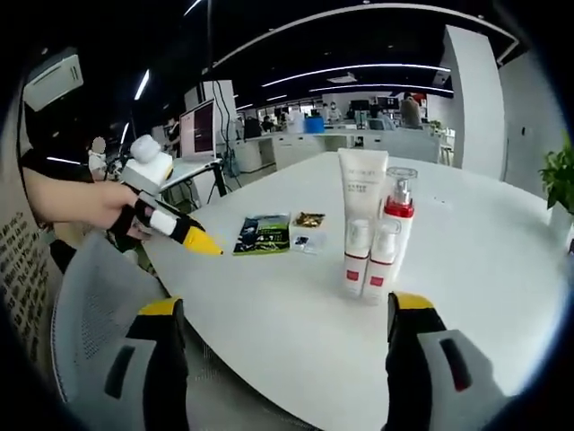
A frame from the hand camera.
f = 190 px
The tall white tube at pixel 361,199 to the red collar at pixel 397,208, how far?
distance from the tall white tube at pixel 361,199 to the red collar at pixel 397,208 is roughly 4.6 cm
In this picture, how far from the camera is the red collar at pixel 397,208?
From the look of it, the red collar at pixel 397,208 is 18.8 cm from the camera.
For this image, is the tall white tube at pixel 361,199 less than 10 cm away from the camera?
Nope.
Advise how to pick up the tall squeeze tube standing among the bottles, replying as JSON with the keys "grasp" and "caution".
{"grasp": "close gently on the sides of the tube and lift straight up", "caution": "avoid squeezing hard or knocking over the bottles beside it"}
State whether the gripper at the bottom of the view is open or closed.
It is open.
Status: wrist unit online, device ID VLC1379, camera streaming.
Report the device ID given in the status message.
VLC1379
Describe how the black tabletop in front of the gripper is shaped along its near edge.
The tabletop is white, not black, and its near edge is curved.
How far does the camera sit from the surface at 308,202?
The range from the camera to the surface at 308,202 is 52.8 cm.
